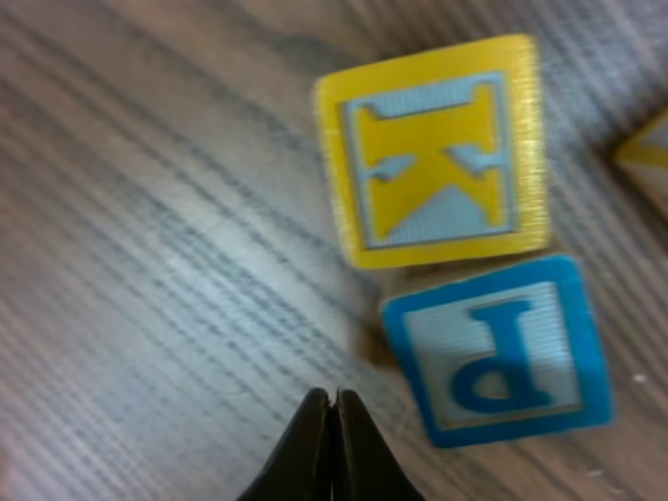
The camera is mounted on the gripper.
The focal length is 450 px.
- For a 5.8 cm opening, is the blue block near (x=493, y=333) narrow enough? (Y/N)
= Y
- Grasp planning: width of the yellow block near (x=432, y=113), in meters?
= 0.030
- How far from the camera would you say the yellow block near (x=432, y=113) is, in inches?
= 2.5
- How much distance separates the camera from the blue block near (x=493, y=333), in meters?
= 0.071
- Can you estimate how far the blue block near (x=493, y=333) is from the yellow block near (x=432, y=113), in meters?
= 0.035
